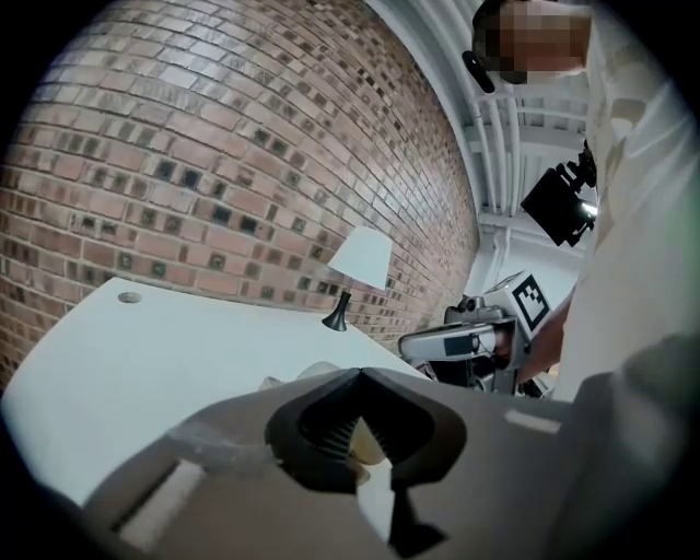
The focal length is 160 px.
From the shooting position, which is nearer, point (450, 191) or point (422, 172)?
point (422, 172)

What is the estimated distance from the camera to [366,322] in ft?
2.93

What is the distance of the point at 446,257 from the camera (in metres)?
1.43

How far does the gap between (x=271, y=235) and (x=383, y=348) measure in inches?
20.78

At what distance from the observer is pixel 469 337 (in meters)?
0.15

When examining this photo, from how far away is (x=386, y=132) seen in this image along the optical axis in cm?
57.9

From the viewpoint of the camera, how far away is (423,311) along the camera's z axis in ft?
4.69

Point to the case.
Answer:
(366, 442)

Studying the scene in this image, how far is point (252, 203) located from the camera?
15.16 inches

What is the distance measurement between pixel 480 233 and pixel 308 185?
3.00 metres

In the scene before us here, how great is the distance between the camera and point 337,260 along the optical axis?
20.06 inches

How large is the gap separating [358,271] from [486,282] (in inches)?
107.34

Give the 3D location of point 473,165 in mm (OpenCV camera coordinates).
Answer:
(1320, -1295, 1355)

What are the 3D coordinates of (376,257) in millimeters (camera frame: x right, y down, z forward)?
(74, -79, 512)

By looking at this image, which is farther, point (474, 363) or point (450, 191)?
point (450, 191)

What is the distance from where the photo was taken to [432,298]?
4.876 ft

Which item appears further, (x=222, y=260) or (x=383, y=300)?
(x=383, y=300)

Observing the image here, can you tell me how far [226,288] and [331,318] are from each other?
1.150ft
